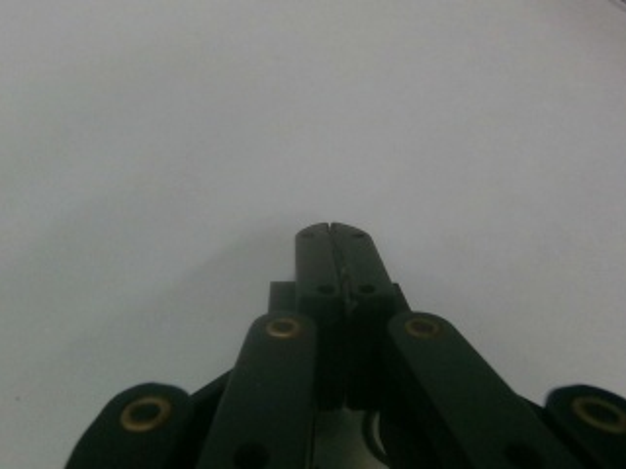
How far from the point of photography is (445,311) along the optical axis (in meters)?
0.118

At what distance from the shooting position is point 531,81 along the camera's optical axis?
0.159m

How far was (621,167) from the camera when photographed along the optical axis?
0.491 ft

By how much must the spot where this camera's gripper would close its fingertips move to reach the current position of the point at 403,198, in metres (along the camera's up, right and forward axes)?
(0.018, 0.024, 0.016)

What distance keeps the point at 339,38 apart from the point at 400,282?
0.299 ft

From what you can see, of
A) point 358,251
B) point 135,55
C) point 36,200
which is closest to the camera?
point 358,251

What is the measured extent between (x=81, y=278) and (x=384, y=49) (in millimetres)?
125

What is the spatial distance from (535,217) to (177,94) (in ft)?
0.387

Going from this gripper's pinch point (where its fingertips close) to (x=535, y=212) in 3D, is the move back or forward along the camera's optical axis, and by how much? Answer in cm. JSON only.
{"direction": "forward", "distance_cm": 2.2}

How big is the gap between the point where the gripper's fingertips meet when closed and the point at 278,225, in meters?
0.017

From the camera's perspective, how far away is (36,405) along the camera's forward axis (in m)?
0.091

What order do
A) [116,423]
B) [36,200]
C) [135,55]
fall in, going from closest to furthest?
1. [116,423]
2. [36,200]
3. [135,55]

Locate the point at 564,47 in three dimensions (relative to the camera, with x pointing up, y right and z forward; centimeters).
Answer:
(7.2, 9.7, 16.9)

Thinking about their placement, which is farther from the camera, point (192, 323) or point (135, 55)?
point (135, 55)

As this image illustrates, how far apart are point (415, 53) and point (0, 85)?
13.7 cm

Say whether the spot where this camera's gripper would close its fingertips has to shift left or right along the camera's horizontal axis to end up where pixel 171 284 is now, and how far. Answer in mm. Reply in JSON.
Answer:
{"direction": "left", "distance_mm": 39}

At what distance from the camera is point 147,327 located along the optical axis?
0.102 meters

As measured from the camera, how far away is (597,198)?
0.142 meters

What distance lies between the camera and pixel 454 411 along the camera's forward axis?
2.07 inches

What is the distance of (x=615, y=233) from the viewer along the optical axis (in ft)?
0.453

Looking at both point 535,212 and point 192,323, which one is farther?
point 535,212

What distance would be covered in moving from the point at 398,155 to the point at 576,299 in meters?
0.066

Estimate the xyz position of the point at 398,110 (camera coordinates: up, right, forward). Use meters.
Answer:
(0.041, 0.028, 0.143)

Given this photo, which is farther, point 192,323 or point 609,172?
point 609,172

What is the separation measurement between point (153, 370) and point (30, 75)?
0.323 feet

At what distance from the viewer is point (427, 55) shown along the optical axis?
156 millimetres

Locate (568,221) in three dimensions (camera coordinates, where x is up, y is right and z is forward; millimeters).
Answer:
(4, 79, 137)
